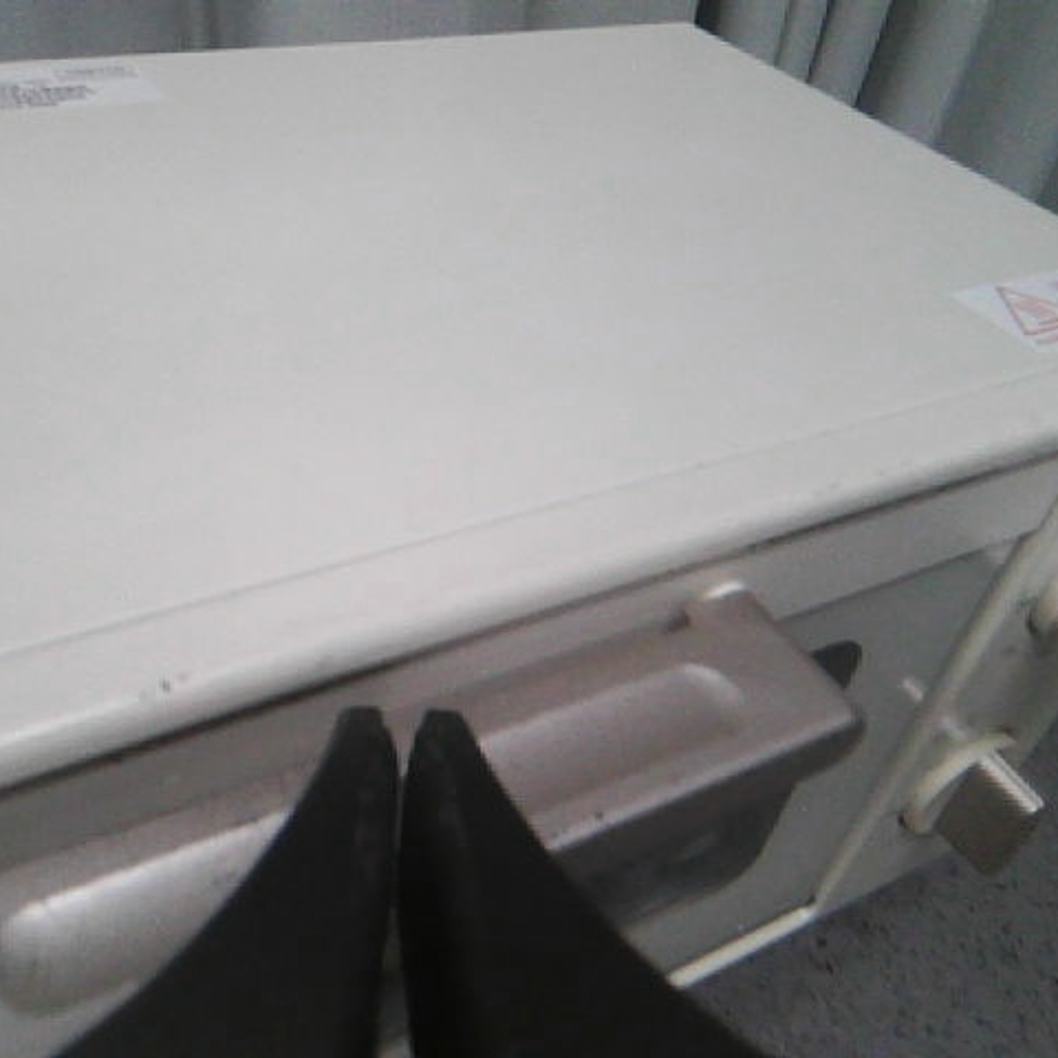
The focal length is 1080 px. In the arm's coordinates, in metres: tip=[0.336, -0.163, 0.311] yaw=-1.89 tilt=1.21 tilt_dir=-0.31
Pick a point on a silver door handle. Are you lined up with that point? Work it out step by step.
Silver door handle: at (668, 730)
Spot straight below the gripper: (400, 794)
Offset right in the image ≈ 0.035 m
Offset up in the image ≈ 0.019 m
Image right, in the arm's axes = (cos(yaw), sin(yaw)) = (cos(-1.89), sin(-1.89)) = (-0.314, -0.949)
Image up, in the arm's axes = (-sin(yaw), cos(yaw)) = (0.949, -0.314)
Move = offset right × image right + offset up × image up = 0.035 × (-0.314, -0.949) + 0.019 × (0.949, -0.314) = (0.007, -0.039) m
Target = tip + move = (0.336, -0.163) + (0.007, -0.039) = (0.343, -0.202) m
Distance to move = √(0.007² + (-0.039)²) = 0.040 m
Lined up (within 0.02 m)? 0.040 ≥ 0.02, so no
